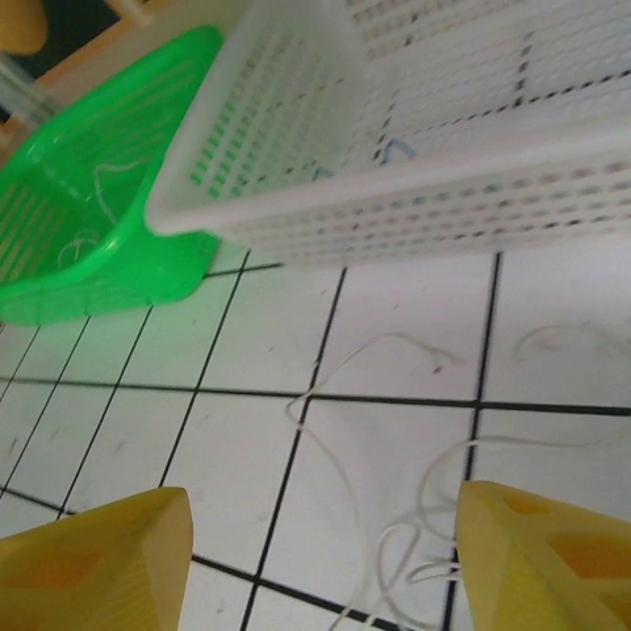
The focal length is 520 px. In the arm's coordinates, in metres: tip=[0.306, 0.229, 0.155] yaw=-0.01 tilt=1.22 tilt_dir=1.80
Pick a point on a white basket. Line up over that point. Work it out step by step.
White basket: pixel (355, 130)
Where the gripper would land: (541, 624)
Gap right in the picture ≈ -0.041 m
Gap up in the picture ≈ 0.337 m
Picture right, in the arm's axes = (cos(yaw), sin(yaw)) = (cos(-0.01), sin(-0.01)) = (1.000, -0.010)
Picture up, in the arm's axes = (-sin(yaw), cos(yaw)) = (0.010, 1.000)
Move = gap right * picture right + gap up * picture up = -0.041 * (1.000, -0.010) + 0.337 * (0.010, 1.000) = (-0.038, 0.337) m
Goal = tip + move = (0.306, 0.229) + (-0.038, 0.337) = (0.268, 0.566) m
Distance to move = sqrt((-0.038)^2 + 0.337^2) = 0.339 m
Lined up already (within 0.02 m)? 0.339 >= 0.02, so no
